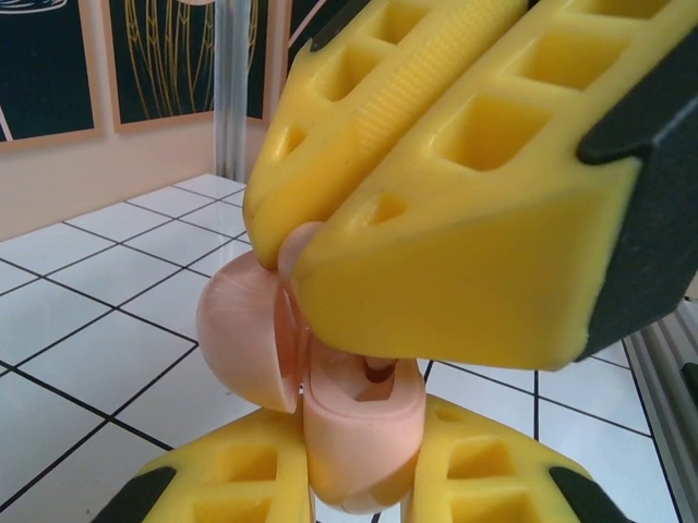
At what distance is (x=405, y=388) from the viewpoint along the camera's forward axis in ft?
0.223

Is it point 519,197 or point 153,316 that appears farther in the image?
point 153,316

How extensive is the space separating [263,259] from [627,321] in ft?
0.173

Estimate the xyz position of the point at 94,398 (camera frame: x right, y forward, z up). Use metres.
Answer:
(-0.192, 0.324, -0.102)

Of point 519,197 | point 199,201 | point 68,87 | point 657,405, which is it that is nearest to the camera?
point 519,197

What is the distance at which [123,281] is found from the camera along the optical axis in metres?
0.462

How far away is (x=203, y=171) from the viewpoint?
80.3 centimetres

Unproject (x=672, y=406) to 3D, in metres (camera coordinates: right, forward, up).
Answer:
(0.321, 0.421, -0.141)

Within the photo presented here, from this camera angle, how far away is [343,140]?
0.062 m

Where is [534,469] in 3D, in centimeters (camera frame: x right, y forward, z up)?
(2.7, 6.2, -3.0)

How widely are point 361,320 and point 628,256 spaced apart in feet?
0.103

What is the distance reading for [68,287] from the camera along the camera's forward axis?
1.443 ft

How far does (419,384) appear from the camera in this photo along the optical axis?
0.227ft

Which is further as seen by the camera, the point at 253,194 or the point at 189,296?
the point at 189,296

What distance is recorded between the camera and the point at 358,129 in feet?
0.204

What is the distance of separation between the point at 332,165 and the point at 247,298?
2.4cm

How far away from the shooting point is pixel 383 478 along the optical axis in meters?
0.065

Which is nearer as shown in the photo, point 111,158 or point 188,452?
point 188,452

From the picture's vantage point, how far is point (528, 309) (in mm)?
50

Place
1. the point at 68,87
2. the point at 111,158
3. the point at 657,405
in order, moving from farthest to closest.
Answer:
the point at 111,158 → the point at 68,87 → the point at 657,405

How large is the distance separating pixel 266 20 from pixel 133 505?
0.804 meters

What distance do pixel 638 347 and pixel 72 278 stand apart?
64.3cm

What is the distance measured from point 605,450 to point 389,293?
1.298 feet
